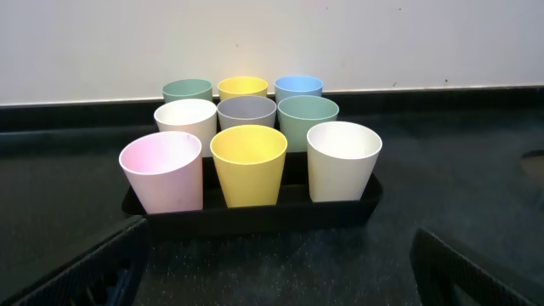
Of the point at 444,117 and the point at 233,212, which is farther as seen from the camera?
the point at 444,117

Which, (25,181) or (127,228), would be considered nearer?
(127,228)

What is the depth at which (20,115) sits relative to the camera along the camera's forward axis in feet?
1.451

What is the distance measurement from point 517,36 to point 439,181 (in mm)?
351

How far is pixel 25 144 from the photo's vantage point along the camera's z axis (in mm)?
427

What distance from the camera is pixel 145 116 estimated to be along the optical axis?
18.40 inches

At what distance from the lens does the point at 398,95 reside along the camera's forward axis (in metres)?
0.501

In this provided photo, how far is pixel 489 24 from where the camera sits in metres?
0.469

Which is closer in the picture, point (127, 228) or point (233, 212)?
point (127, 228)

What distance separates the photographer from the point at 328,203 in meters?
0.270

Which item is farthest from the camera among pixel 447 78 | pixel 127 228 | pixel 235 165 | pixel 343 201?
pixel 447 78

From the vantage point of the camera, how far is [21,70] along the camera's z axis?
422mm

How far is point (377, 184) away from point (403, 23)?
1.021ft

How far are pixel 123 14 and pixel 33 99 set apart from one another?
0.692ft

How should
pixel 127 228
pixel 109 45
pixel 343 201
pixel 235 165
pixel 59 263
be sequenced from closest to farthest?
pixel 59 263, pixel 127 228, pixel 235 165, pixel 343 201, pixel 109 45

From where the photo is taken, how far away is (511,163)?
0.398 m

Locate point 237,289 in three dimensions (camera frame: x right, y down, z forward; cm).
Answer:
(-2.4, 11.6, 23.5)

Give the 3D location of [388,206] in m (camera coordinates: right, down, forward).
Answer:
(0.142, 0.062, 0.320)

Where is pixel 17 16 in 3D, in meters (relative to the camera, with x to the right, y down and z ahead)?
(-0.351, -0.194, 0.387)

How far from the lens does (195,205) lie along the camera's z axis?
28.1 centimetres

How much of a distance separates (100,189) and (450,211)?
0.420 m

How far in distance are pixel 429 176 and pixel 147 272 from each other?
35.7 cm

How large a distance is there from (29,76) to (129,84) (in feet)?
0.488
